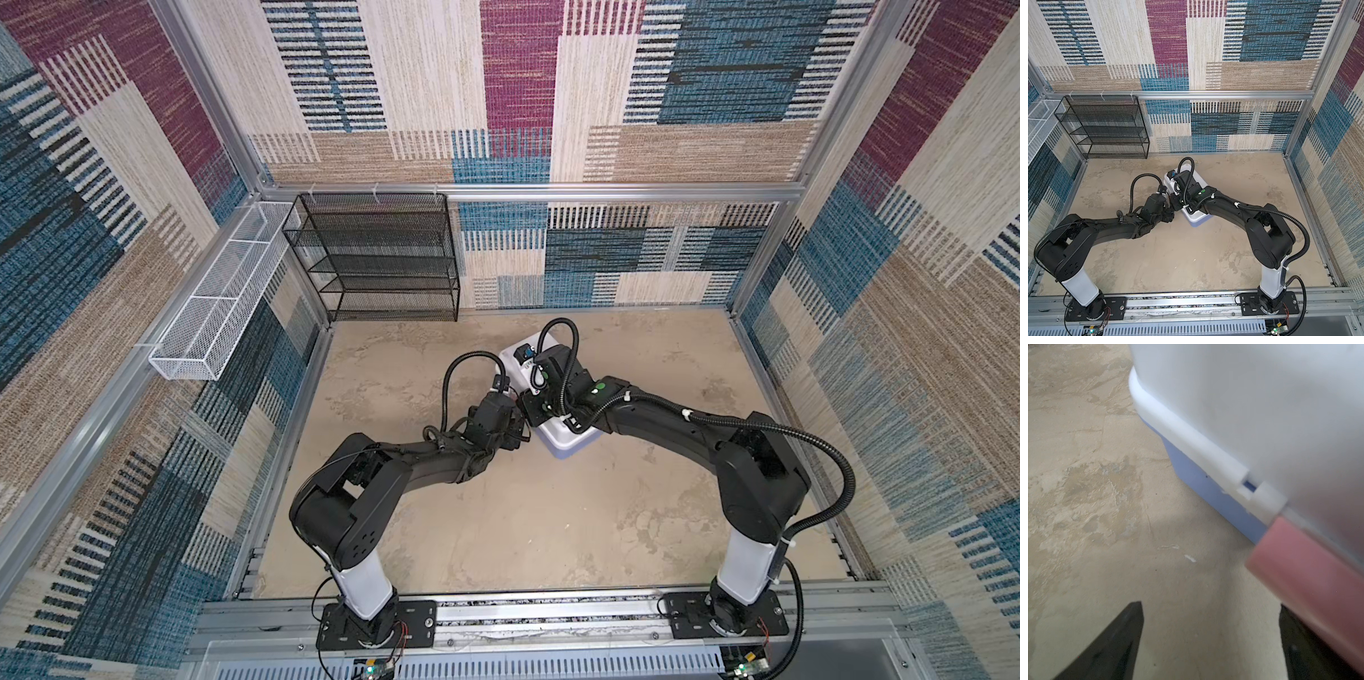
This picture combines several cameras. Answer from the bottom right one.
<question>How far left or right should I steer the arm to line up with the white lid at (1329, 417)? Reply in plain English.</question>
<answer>Compared with the fingertips, the white lid at (1329, 417) sits off to the side by 1.2 in right.</answer>
